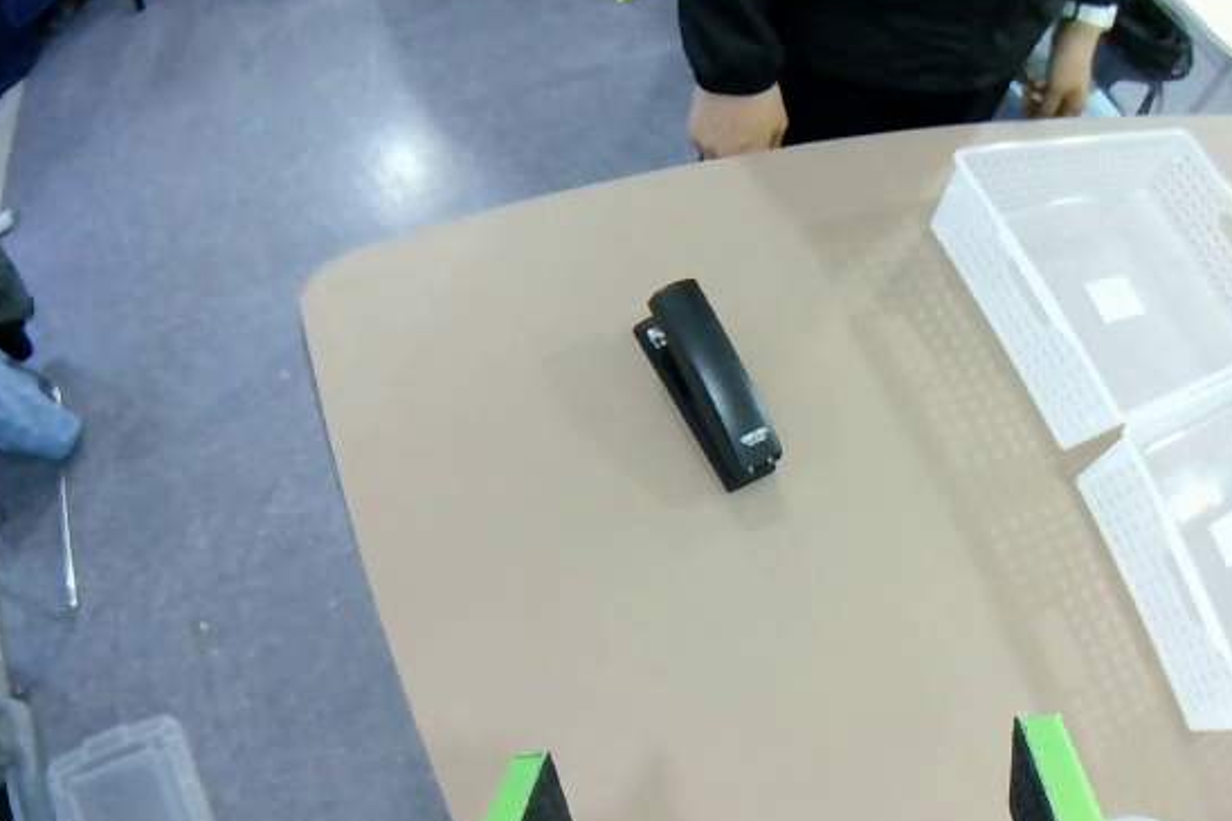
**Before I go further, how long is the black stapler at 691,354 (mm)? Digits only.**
116

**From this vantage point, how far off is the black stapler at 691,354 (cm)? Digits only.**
43.6

